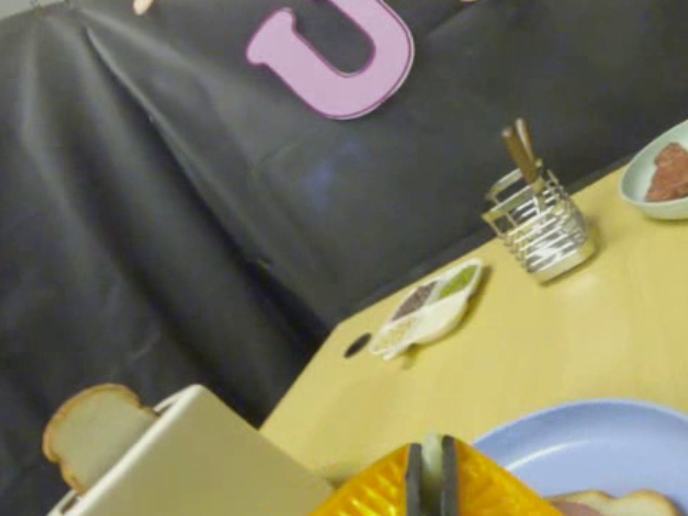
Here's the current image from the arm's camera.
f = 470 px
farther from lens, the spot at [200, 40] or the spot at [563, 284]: spot at [200, 40]
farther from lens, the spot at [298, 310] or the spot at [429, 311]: spot at [298, 310]
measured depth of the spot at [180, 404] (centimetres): 31.2
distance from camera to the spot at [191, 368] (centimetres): 88.2
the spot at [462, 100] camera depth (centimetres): 74.2
